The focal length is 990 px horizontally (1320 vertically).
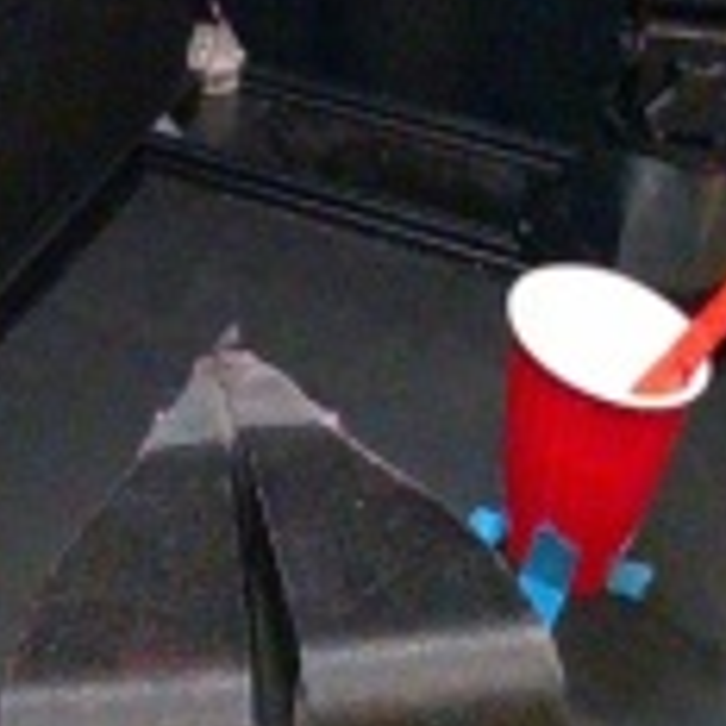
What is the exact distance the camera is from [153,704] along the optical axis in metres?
0.073

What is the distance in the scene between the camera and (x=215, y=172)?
0.854 m

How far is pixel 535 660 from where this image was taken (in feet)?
0.259

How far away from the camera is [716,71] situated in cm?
73.4

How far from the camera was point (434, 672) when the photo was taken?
0.077m

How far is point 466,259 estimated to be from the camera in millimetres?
829

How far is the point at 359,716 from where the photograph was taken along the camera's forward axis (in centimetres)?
7.5

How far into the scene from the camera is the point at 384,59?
1.073m
